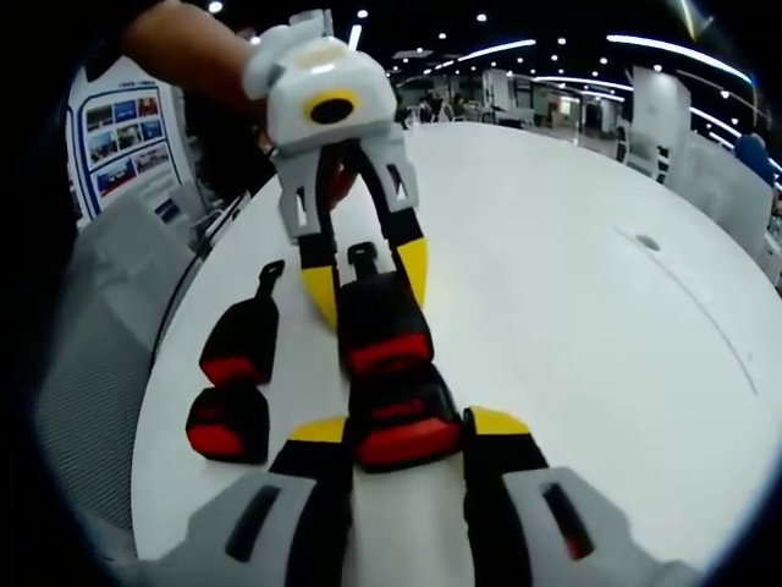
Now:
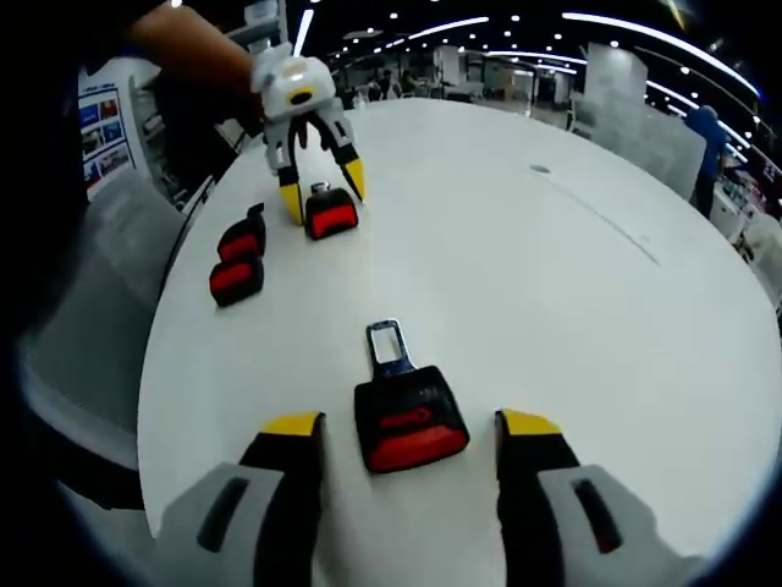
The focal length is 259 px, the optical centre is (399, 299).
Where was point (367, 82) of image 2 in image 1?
[418, 103]
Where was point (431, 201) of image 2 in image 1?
[538, 308]
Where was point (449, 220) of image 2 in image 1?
[568, 360]
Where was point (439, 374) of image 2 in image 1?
moved
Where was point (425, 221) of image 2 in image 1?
[535, 361]
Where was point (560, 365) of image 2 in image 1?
out of view
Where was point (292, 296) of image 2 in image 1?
hidden
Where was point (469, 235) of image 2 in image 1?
[597, 396]
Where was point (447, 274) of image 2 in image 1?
hidden
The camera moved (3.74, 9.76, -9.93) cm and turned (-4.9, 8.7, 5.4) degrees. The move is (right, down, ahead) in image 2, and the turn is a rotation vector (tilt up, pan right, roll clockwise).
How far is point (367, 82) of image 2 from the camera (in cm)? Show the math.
Same point in image 1: (418, 103)
Lens distortion: too large to triangulate
Depth ≈ 413.4 cm
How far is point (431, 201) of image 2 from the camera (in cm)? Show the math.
Same point in image 1: (538, 308)
Lens distortion: too large to triangulate
Depth ≈ 28.3 cm
